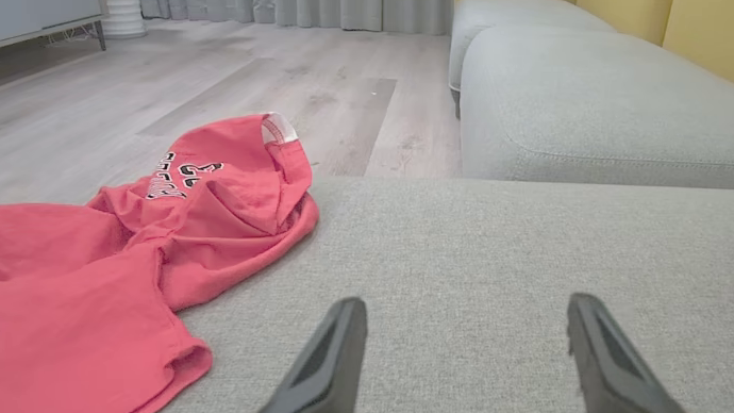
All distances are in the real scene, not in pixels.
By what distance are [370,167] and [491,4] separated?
1091mm

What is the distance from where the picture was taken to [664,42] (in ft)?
5.060

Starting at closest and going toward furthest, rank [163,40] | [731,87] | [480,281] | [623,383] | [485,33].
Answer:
[623,383]
[480,281]
[731,87]
[485,33]
[163,40]

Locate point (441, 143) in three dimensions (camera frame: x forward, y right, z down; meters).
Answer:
(1.714, 0.247, -0.207)

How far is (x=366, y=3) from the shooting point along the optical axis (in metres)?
3.806

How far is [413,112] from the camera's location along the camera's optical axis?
2.029 meters

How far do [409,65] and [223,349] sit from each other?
264.7 centimetres

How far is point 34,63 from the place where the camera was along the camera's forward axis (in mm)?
2713

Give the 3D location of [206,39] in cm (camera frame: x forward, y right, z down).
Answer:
(334.1, -90.5, -95.7)

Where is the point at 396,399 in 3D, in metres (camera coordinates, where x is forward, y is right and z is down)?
(0.241, 0.013, 0.092)

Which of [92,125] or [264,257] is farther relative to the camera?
[92,125]

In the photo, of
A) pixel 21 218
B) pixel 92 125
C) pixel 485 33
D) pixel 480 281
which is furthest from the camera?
pixel 92 125

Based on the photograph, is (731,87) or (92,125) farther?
(92,125)

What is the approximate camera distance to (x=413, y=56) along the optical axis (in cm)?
300.1

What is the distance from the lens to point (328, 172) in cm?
150.9

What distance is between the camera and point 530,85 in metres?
0.901

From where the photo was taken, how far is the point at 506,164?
725 millimetres

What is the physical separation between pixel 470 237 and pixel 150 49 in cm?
303.3

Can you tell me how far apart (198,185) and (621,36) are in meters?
1.422

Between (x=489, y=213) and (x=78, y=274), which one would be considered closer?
(x=78, y=274)

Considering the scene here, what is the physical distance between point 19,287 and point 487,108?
778 millimetres

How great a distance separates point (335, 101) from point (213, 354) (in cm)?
194.3

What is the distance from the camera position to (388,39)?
137.60 inches
